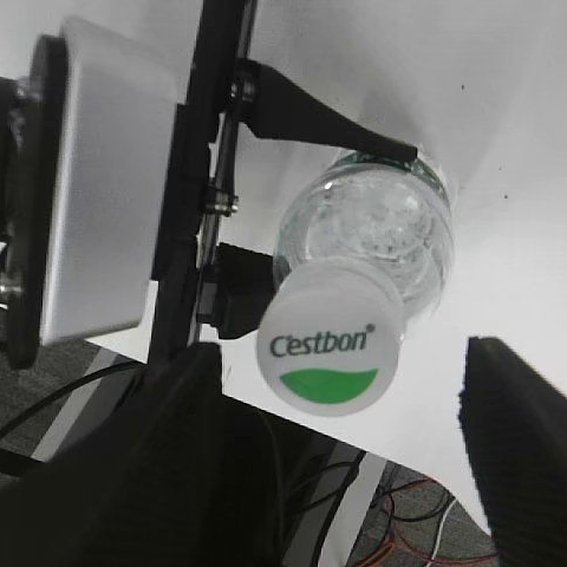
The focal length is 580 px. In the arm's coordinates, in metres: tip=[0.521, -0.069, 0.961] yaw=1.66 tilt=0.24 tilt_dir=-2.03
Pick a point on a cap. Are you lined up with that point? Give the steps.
Cap: pixel (328, 354)
Spot straight below the gripper: (345, 381)
Gap right in the image ≈ -0.004 m
Gap up in the image ≈ 0.005 m
Image right, in the arm's axes = (cos(yaw), sin(yaw)) = (cos(1.66), sin(1.66)) = (-0.089, 0.996)
Image up, in the arm's axes = (-sin(yaw), cos(yaw)) = (-0.996, -0.089)
Move = gap right × image right + gap up × image up = -0.004 × (-0.089, 0.996) + 0.005 × (-0.996, -0.089) = (-0.005, -0.004) m
Target = tip + move = (0.521, -0.069) + (-0.005, -0.004) = (0.516, -0.073) m
Length of the move = √((-0.005)² + (-0.004)²) = 0.006 m
Lined up (within 0.02 m)? 0.006 < 0.02, so yes
